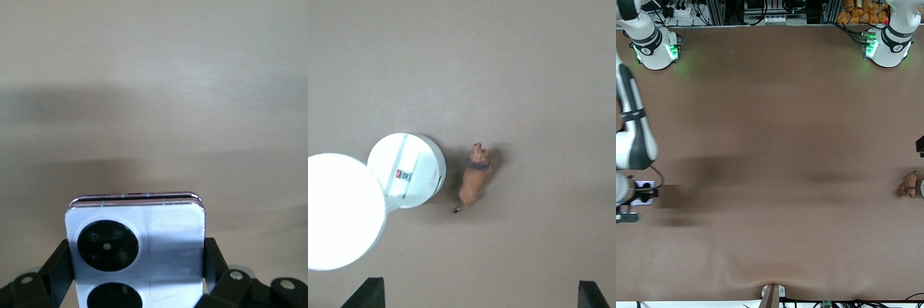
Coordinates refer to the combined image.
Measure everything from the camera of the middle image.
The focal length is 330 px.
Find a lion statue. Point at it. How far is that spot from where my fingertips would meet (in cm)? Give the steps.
Where the fingertips would meet: at (481, 299), depth ≈ 16.4 cm
Lion statue: at (476, 180), depth ≈ 47.3 cm
Forward = object depth - fingertip depth = 47.3 - 16.4 = 30.9 cm
Right of the fingertips ≈ -2.7 cm
Down from the fingertips ≈ -5.5 cm
Distance = √(forward² + right² + down²) = √(30.9² + (-2.7)² + (-5.5)²) = 31.5 cm
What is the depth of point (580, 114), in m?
0.496
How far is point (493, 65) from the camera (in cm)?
50.0
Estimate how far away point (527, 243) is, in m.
0.539
